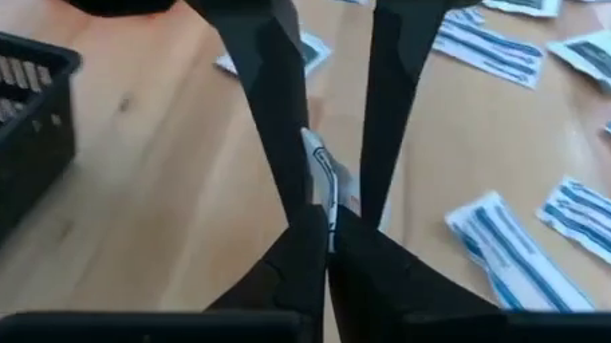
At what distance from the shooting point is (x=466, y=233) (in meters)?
0.191

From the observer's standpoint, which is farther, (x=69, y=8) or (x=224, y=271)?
(x=69, y=8)

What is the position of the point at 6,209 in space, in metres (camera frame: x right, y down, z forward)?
(-0.115, 0.015, 0.161)

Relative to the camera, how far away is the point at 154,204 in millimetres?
191

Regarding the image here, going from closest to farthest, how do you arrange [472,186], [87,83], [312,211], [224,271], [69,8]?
[312,211] → [224,271] → [472,186] → [87,83] → [69,8]

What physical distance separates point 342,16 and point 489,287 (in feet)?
0.644

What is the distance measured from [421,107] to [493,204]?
0.222ft

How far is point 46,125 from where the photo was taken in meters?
0.162

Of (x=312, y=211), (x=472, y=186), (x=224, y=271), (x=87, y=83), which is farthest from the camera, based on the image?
(x=87, y=83)

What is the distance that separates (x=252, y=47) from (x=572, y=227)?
0.554 ft

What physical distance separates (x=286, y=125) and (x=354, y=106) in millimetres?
136

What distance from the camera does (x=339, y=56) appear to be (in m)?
0.264

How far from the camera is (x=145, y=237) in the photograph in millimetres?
180

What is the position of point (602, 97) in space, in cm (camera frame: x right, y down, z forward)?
(17.2, -4.3, 25.6)

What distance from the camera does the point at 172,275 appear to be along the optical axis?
0.171 m

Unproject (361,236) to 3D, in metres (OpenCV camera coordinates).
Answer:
(0.011, 0.013, 0.087)

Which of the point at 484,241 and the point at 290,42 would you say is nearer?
the point at 290,42

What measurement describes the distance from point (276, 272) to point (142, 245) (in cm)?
12.5

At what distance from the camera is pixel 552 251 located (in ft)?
0.622

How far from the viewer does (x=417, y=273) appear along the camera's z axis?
0.071 metres

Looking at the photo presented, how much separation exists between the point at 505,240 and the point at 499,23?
0.176 m

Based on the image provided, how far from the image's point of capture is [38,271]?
16.7 centimetres

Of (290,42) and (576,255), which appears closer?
(290,42)
